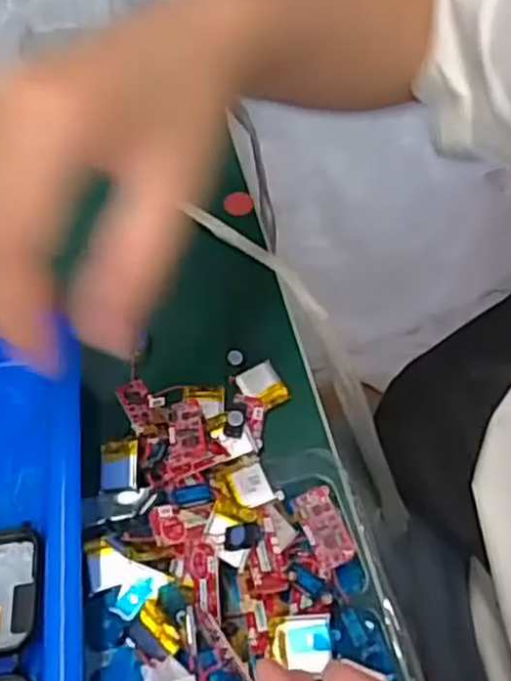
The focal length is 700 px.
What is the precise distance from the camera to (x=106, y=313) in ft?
0.712

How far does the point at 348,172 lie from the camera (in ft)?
2.341

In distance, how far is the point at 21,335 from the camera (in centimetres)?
20.4

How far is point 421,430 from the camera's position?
16.71 inches

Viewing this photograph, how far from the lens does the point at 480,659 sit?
1.374 feet

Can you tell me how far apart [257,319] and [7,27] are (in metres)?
0.213

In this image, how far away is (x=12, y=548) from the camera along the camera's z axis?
270 millimetres

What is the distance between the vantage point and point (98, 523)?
284 mm

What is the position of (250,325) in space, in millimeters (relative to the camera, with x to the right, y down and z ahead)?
(-3, -8, 338)

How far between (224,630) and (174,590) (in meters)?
0.029

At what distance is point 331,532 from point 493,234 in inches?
19.30

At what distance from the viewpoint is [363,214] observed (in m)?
0.705

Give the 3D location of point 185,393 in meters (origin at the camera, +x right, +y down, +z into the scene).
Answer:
(-0.033, 0.023, 0.323)

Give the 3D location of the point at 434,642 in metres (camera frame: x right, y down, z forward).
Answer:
(0.102, 0.173, 0.450)

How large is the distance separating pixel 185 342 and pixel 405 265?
0.443 metres

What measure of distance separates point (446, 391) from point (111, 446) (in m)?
0.210

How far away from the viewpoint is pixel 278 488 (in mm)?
294

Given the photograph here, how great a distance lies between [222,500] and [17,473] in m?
0.085
